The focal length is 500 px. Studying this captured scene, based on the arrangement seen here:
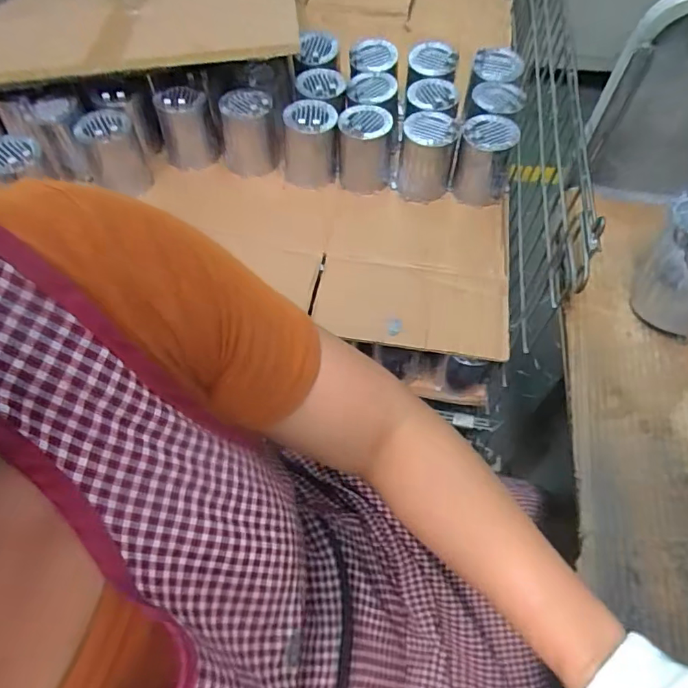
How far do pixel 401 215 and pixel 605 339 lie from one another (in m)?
0.411

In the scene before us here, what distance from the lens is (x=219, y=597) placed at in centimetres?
25.9

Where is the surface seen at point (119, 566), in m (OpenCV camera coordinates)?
(-0.098, 0.097, 0.219)

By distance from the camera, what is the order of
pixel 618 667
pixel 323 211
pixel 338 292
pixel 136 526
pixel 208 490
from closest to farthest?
pixel 136 526 → pixel 208 490 → pixel 618 667 → pixel 338 292 → pixel 323 211

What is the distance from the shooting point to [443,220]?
825 millimetres

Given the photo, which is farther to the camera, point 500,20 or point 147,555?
point 500,20

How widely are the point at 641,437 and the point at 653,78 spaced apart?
388 mm

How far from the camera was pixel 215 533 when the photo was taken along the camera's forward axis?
258mm

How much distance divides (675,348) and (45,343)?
56.8 centimetres

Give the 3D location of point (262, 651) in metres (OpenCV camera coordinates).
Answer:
(-0.045, 0.170, 0.275)

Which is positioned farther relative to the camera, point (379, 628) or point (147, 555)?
point (379, 628)

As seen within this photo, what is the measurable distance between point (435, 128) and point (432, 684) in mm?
737

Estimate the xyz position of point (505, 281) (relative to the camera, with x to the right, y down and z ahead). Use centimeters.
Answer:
(24.7, -9.5, 76.4)

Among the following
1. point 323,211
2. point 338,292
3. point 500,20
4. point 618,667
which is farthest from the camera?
point 500,20

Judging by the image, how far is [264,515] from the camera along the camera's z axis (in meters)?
0.288

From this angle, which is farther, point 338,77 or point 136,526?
point 338,77

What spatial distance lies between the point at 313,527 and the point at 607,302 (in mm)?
391

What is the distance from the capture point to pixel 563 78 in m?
2.086

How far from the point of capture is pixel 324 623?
0.409m

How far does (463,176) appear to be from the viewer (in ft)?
2.698

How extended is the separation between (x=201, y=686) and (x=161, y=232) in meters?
0.204

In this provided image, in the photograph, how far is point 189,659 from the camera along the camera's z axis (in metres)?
0.197

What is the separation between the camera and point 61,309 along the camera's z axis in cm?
20.6
